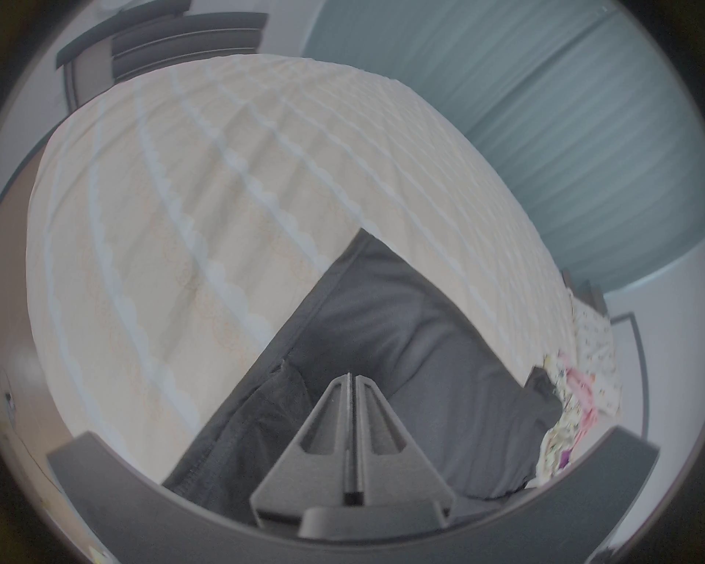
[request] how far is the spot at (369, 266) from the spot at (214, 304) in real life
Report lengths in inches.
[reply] My estimate is 5.1 inches.
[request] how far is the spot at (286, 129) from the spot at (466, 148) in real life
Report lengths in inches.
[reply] My estimate is 30.4 inches.
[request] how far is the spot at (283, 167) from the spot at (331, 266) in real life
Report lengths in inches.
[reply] My estimate is 5.1 inches.
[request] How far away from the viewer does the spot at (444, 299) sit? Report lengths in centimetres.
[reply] I'd say 20.0 centimetres.
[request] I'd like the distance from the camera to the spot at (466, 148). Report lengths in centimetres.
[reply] Approximately 61.4 centimetres.
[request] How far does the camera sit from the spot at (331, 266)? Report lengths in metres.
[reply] Approximately 0.164 metres.
